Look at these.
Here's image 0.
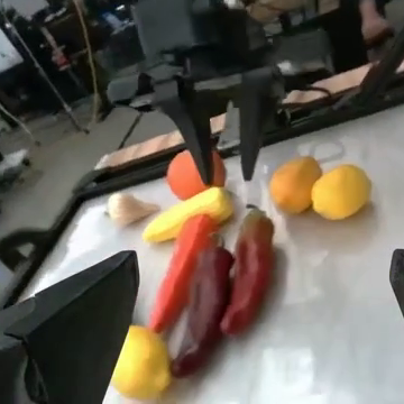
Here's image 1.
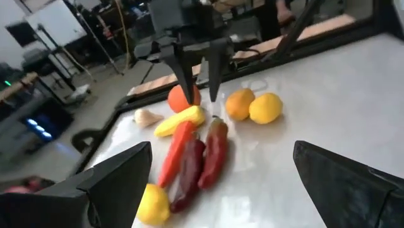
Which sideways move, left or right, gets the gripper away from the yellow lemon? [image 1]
left

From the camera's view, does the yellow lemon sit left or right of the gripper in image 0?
right

